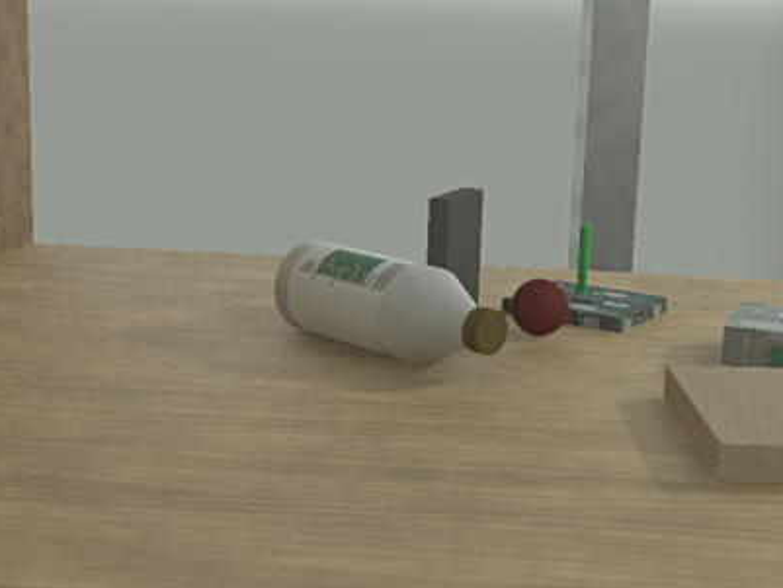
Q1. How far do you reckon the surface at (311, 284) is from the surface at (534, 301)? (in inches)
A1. 6 inches

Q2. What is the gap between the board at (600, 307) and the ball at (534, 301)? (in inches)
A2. 1 inch

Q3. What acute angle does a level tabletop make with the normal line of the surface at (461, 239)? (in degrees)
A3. 0°

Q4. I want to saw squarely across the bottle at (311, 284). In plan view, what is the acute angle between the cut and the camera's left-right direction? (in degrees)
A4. 44°

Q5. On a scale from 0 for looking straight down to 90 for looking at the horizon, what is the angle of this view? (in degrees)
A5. 77°

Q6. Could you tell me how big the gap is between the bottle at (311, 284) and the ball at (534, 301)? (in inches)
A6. 3 inches

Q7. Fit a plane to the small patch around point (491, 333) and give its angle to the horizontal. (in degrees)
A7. 90°

